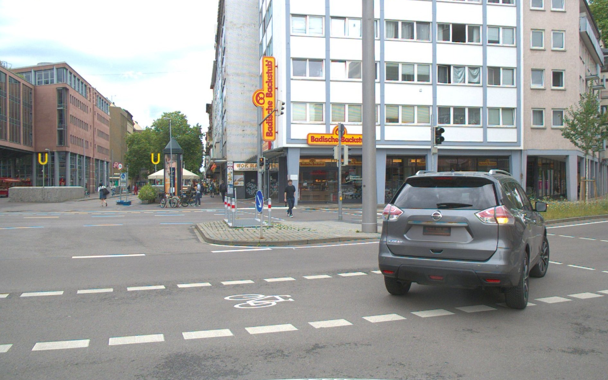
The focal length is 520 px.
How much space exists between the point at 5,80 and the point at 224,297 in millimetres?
79730

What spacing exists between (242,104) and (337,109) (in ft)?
50.0

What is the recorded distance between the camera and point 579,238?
1443cm

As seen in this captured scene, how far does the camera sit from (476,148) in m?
37.7

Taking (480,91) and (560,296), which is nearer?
(560,296)

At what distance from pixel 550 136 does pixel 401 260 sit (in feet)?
122

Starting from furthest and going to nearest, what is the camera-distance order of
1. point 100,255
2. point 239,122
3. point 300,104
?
1. point 239,122
2. point 300,104
3. point 100,255

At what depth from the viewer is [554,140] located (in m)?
38.9

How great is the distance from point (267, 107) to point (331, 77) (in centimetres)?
491

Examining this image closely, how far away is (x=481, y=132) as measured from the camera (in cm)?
3734

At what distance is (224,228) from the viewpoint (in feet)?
58.3

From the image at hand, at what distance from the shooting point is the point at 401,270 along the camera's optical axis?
6.43 m

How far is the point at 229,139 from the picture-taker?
48133 millimetres

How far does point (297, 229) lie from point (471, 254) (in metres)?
11.6

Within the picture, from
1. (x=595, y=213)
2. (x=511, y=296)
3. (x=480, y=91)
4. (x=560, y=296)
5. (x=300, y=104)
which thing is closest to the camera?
(x=511, y=296)

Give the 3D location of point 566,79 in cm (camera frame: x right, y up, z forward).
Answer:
(1983, 796, 3905)

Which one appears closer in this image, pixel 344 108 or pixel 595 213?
pixel 595 213

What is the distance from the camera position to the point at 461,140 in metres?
37.1

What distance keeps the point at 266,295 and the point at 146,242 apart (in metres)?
8.32

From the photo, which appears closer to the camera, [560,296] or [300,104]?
[560,296]

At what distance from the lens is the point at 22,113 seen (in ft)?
261

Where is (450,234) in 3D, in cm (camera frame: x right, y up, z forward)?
(171, -49, 605)

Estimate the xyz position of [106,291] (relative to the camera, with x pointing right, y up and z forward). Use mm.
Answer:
(-2834, -1387, 7484)
